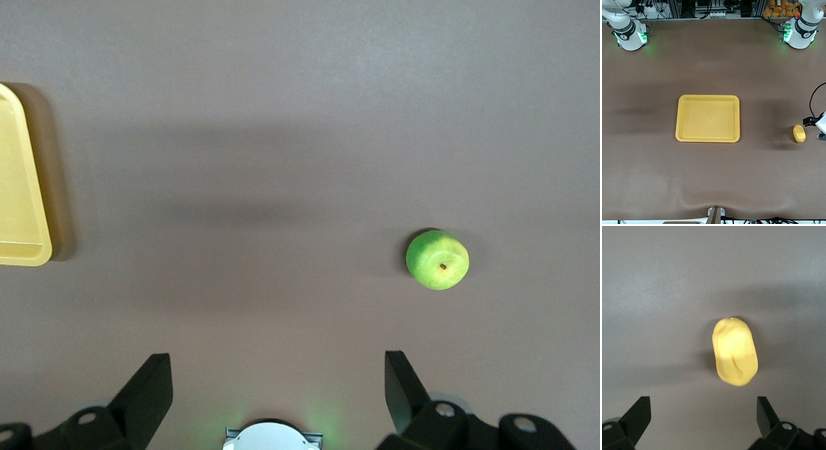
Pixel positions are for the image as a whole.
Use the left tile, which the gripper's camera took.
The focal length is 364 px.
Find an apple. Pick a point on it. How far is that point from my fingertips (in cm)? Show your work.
Where the fingertips would meet: pixel (277, 358), depth ≈ 16.4 cm
Apple: pixel (438, 260), depth ≈ 48.0 cm
Ahead = object depth - fingertip depth = 48.0 - 16.4 = 31.6 cm
Right of the fingertips ≈ 19.1 cm
Down from the fingertips ≈ -1.5 cm
Distance = sqrt(ahead^2 + right^2 + down^2) = sqrt(31.6^2 + 19.1^2 + (-1.5)^2) = 37.0 cm
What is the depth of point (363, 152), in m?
0.496
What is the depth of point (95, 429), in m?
0.098
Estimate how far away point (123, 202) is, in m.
0.536
